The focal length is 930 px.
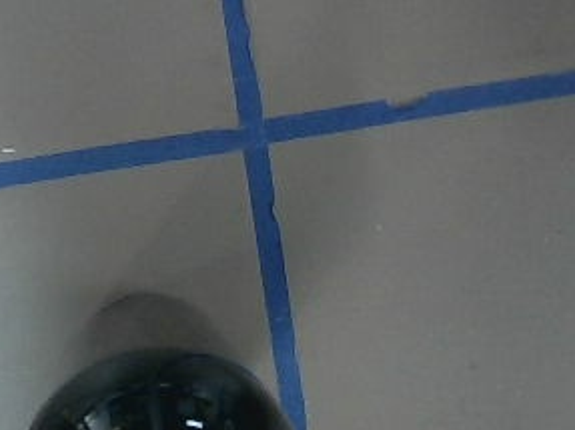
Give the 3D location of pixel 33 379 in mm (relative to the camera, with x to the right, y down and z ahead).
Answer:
(-102, 66, 360)

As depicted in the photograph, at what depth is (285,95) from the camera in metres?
0.37

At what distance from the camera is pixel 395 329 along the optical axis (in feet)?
1.26

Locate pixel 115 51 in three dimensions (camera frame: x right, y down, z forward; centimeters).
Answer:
(-6.7, -6.4, 36.1)

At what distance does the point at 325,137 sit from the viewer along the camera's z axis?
37.6 centimetres

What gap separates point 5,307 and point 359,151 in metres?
0.15

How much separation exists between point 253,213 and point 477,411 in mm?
124

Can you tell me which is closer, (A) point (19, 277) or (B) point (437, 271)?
(A) point (19, 277)

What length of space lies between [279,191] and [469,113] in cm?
8.2

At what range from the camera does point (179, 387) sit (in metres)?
0.22

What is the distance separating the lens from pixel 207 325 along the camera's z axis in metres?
0.37

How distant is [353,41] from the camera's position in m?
0.38

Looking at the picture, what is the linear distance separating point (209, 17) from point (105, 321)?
12.6 centimetres

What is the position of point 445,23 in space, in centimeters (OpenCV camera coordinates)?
(6.1, -7.5, 38.2)

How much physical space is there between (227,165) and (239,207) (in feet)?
0.06

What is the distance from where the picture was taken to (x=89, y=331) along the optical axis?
1.189 ft

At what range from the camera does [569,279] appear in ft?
1.29

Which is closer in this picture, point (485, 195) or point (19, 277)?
point (19, 277)

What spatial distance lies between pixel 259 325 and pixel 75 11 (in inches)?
5.65

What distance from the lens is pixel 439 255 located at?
0.39 metres

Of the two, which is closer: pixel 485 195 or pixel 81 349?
pixel 81 349
